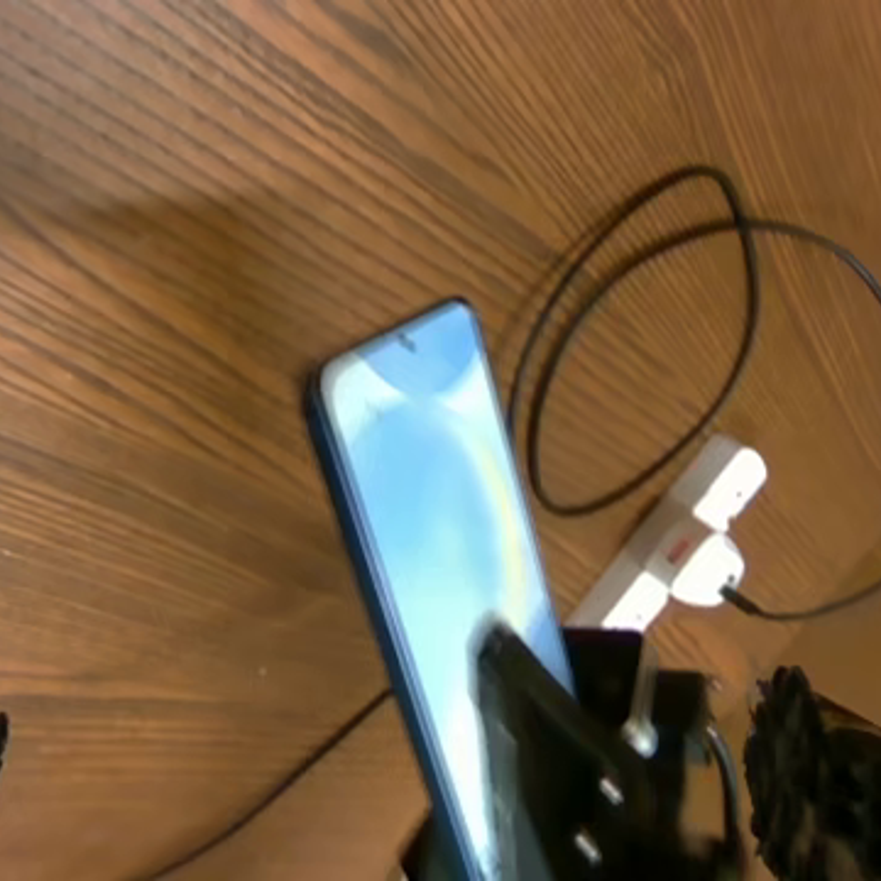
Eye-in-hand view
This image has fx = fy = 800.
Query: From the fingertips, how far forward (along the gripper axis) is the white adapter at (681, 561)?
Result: Estimated 34.2 centimeters.
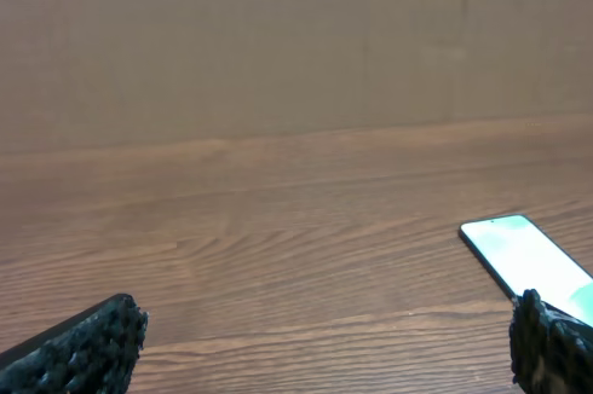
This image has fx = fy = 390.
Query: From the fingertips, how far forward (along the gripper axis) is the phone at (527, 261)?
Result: Estimated 20.8 centimeters.
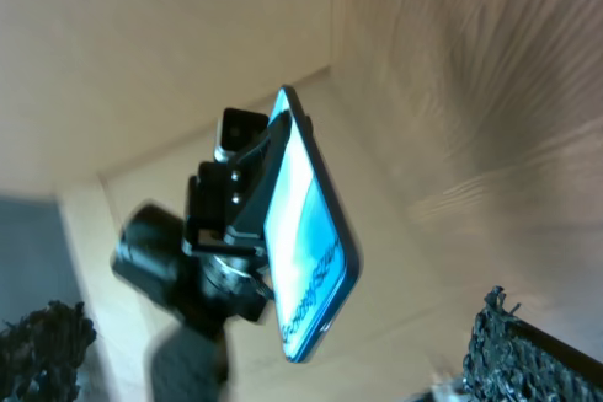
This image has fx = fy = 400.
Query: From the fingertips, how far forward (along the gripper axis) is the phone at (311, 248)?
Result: Estimated 8.0 centimeters.
